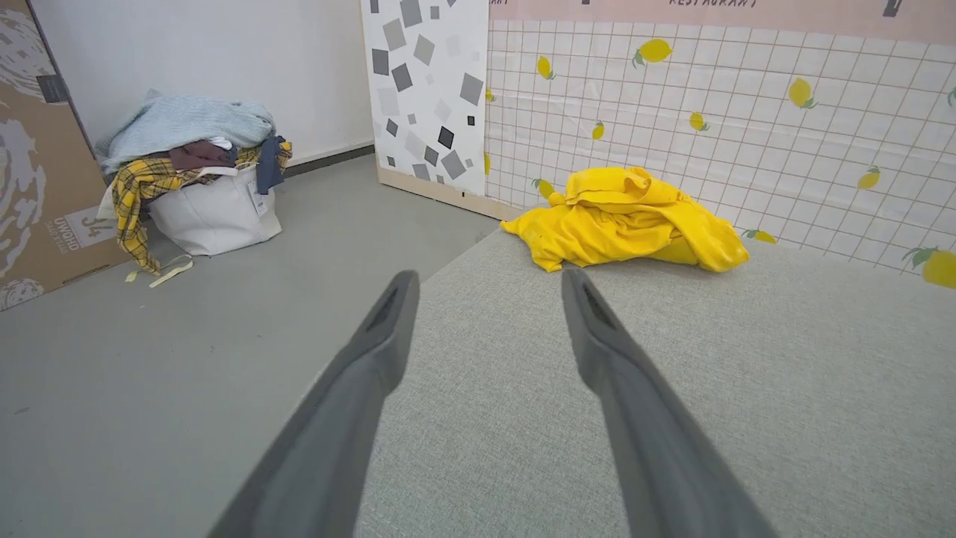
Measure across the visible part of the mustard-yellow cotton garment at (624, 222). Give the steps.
Real size ~ 9.3 cm
Endpoints: (624, 169), (624, 259)
Apparent size = 259 - 169 = 90 px
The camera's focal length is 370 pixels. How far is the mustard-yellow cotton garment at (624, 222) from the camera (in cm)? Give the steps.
Distance from the camera = focal length * real size / apparent size = 370 * 9.3 / 90 = 38.2 cm
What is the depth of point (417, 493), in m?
0.218
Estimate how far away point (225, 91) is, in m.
1.311
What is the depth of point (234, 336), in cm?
82.6
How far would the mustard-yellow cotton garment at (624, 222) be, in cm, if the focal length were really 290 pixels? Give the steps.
Distance from the camera = focal length * real size / apparent size = 290 * 9.3 / 90 = 30.0 cm
